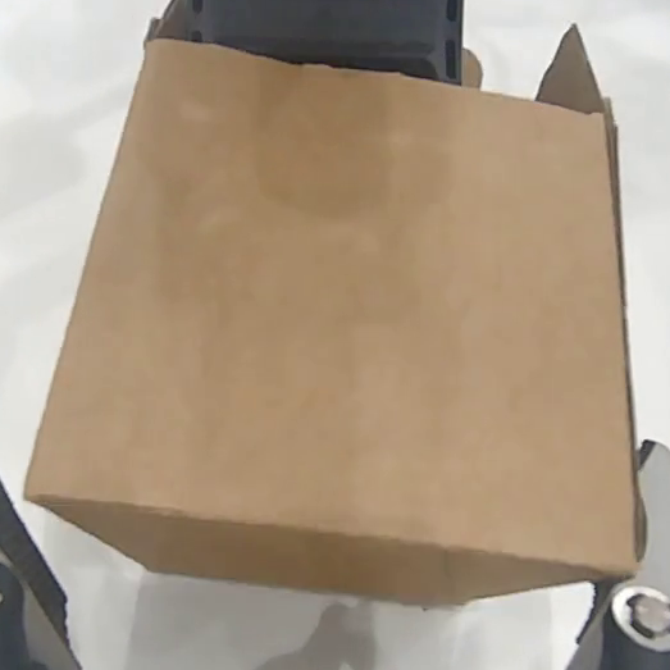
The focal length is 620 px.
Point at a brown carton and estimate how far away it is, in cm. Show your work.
Position in the image: (343, 359)
Edge pixels: (69, 325), (621, 314)
Apparent span = sqrt((621 - 69)^2 + (325 - 314)^2) = 552 px
Real span ≈ 8.4 cm
Depth = focal length * real span / apparent span = 620 * 8.4 / 552 = 9.4 cm
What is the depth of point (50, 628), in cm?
8.1
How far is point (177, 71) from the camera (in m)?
0.105
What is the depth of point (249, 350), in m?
0.087
